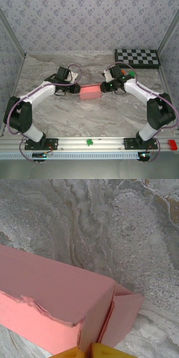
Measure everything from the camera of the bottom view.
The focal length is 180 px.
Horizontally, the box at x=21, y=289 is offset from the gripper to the left.
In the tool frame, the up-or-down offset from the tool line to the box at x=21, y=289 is 3 cm up.
